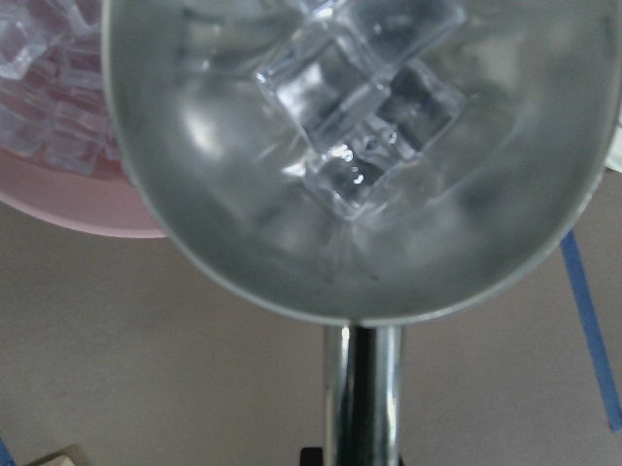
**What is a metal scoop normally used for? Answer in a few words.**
Scooping up and transferring loose items

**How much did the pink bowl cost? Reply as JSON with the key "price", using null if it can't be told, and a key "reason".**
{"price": null, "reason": "The photo doesn't show what the bowl cost."}

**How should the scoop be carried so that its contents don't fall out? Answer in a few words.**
Hold the handle, keep it level

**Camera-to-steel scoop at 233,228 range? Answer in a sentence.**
The scene depth at the steel scoop at 233,228 is 10.9 cm.

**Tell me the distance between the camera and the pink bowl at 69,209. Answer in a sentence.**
The photo places the pink bowl at 69,209 at a depth of 19.2 cm.

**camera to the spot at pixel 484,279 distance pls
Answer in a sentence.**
The scene depth at the spot at pixel 484,279 is 10.3 cm.

